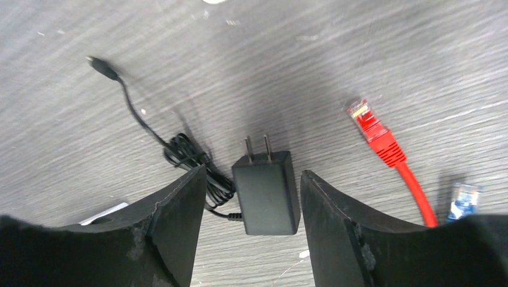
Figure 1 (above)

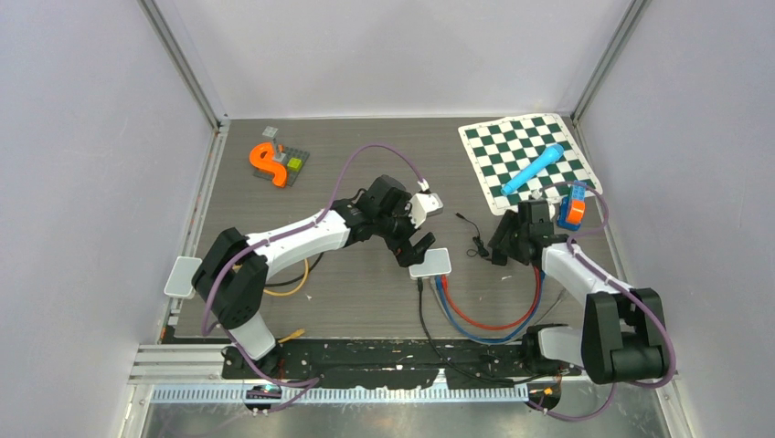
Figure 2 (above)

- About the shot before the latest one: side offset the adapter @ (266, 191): 1 cm right
